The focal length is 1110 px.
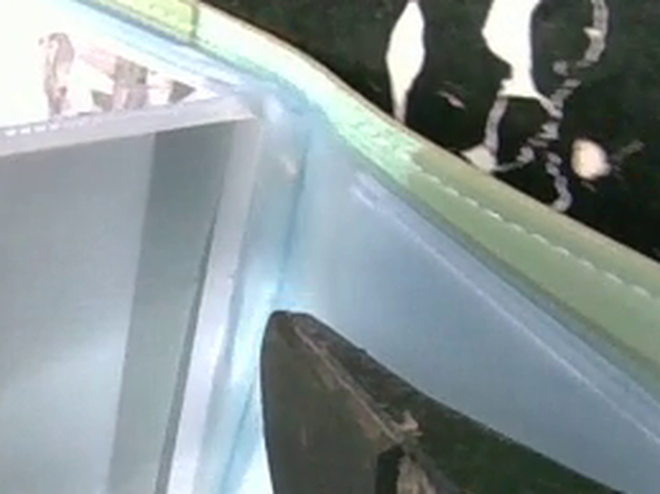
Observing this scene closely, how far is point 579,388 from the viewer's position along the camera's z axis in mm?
145

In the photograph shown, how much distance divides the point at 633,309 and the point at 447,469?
0.180 feet

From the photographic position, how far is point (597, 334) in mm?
143

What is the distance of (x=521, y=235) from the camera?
14.6 centimetres

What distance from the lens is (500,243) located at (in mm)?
148

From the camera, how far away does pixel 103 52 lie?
0.175 m

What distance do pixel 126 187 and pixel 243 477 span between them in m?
0.061

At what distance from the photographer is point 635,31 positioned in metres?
0.135

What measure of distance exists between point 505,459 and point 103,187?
75 millimetres

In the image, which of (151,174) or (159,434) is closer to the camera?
(151,174)

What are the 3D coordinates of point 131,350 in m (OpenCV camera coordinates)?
(-0.031, 0.016, 0.172)

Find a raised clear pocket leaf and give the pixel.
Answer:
[34,217]

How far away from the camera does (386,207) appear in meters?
0.157

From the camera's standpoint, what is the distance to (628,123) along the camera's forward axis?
0.140 meters

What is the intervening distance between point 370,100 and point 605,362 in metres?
0.046

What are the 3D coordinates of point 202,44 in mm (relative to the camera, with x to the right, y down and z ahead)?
(-19, -31, 166)
